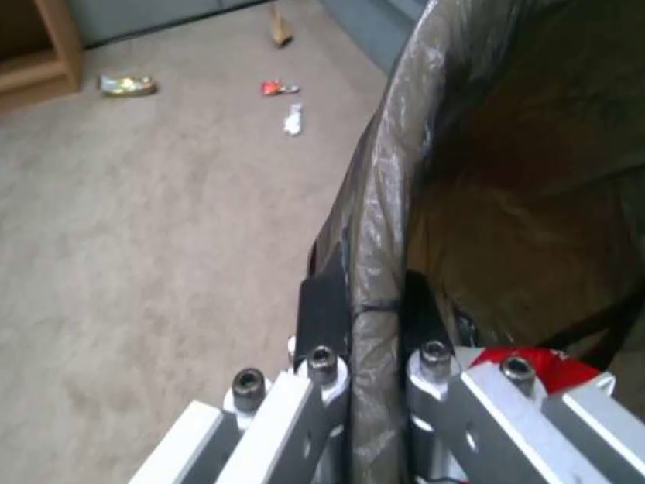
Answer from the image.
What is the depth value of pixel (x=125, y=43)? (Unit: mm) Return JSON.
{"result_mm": 1502}
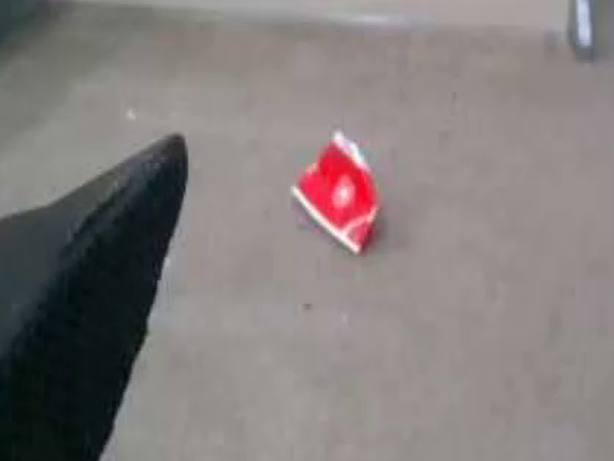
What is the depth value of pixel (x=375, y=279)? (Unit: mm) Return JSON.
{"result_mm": 917}
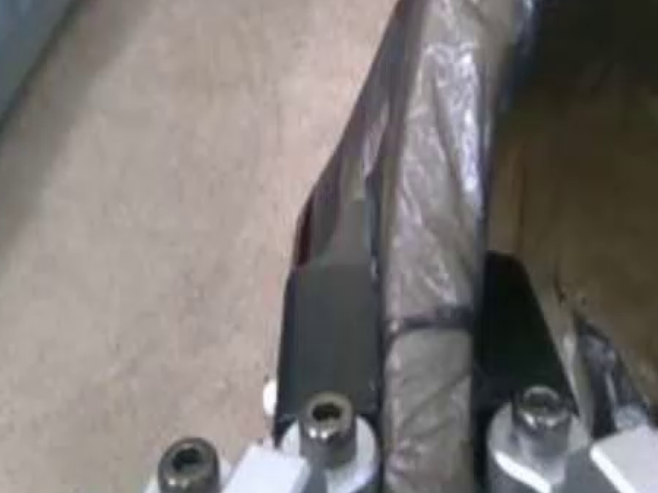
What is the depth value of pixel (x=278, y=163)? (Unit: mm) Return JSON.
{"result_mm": 687}
